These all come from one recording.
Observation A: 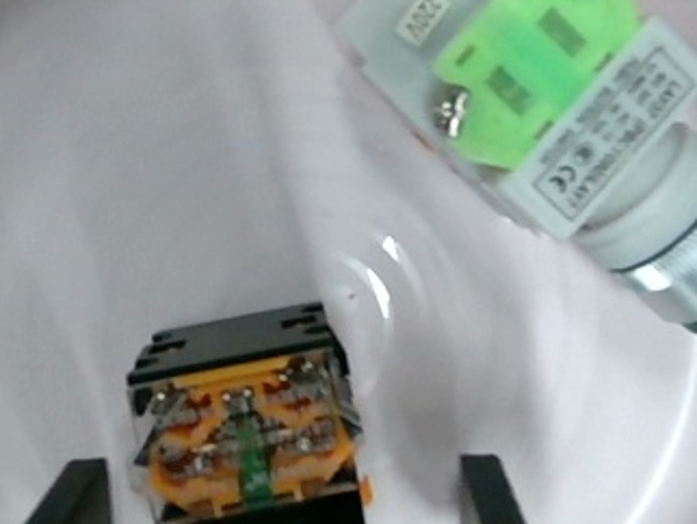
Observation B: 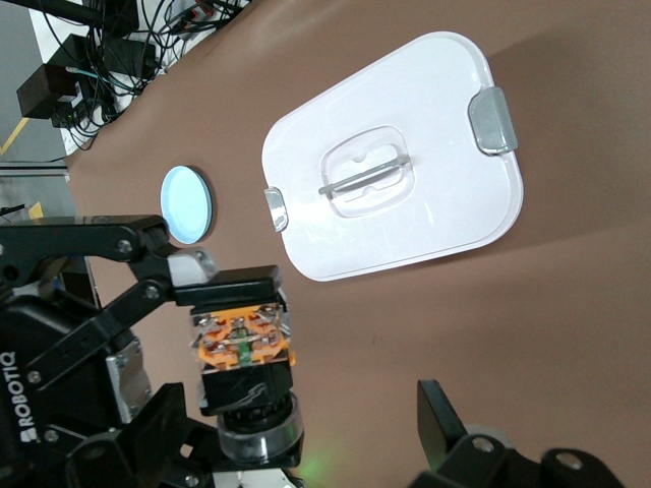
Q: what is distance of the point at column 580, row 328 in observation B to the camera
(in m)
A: 0.509 m.
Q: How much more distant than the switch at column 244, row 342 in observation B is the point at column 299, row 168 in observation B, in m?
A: 0.408 m.
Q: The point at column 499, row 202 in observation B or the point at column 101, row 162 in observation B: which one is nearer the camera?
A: The point at column 499, row 202 in observation B.
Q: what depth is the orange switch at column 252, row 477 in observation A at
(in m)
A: 0.131 m.
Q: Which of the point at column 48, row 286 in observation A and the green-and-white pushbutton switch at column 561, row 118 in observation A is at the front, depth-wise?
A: The green-and-white pushbutton switch at column 561, row 118 in observation A.
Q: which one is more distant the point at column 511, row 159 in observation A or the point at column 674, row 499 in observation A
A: The point at column 674, row 499 in observation A.
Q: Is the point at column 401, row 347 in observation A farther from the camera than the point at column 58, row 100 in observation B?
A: No.
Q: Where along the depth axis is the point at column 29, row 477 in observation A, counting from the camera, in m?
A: 0.159 m.
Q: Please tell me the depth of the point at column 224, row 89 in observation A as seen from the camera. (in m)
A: 0.148 m.
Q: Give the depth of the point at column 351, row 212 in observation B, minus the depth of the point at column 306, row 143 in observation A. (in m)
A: 0.358 m.
